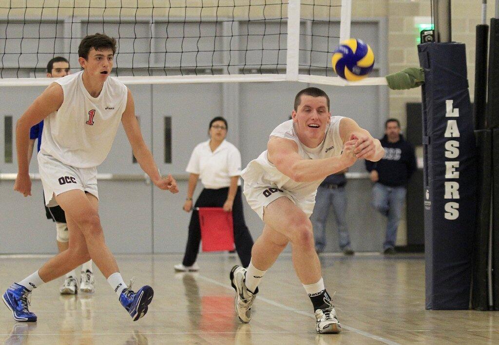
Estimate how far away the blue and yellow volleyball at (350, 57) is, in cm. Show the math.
Endpoints: (331, 59), (374, 59)
True size ≈ 26.7 cm
Apparent size = 374 - 331 = 43 px
Focal length ≈ 1440 px
Distance = focal length * true size / apparent size = 1440 * 26.7 / 43 = 894.1 cm
